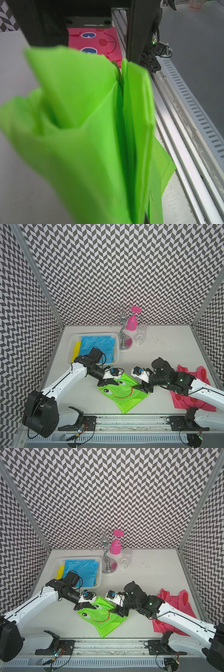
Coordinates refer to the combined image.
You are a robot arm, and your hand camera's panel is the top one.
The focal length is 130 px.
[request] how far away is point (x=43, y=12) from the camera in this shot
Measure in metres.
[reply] Estimated at 0.085 metres.
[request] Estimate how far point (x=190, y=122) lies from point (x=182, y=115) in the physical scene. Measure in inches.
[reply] ~0.9 inches
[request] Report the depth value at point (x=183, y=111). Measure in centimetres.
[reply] Approximately 30.8 centimetres.
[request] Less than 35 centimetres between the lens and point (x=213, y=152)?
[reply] yes
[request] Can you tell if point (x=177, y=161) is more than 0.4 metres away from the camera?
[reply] no
